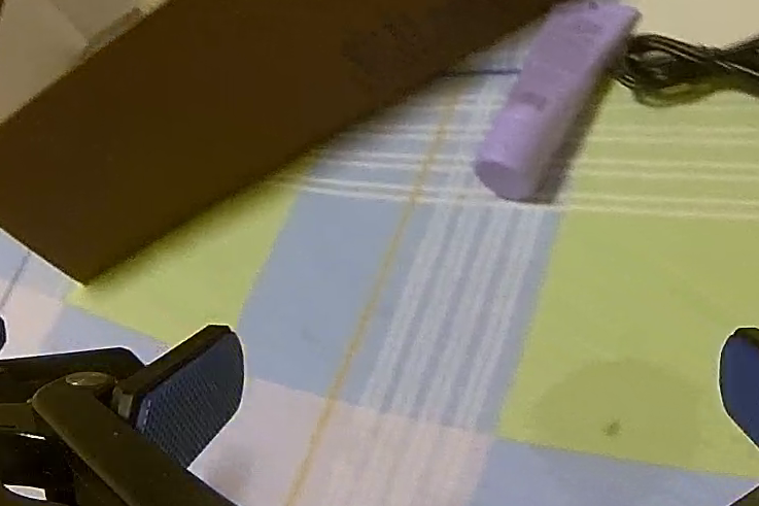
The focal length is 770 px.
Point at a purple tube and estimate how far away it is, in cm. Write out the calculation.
Position in the image: (584, 35)
Endpoints: (519, 74), (581, 111)
Size in the image = sqrt((581 - 519)**2 + (111 - 74)**2) = 72 px
Actual size ~ 3.2 cm
Depth = focal length * actual size / size in the image = 770 * 3.2 / 72 = 34.2 cm
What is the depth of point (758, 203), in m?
0.285
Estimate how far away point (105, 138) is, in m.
0.351
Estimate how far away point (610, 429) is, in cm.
25.6
